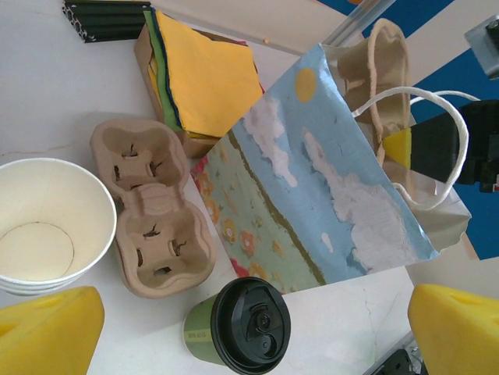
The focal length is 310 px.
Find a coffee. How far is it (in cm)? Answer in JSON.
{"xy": [241, 324], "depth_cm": 27.5}
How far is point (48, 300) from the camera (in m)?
0.08
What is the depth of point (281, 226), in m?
0.34
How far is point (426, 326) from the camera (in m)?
0.09
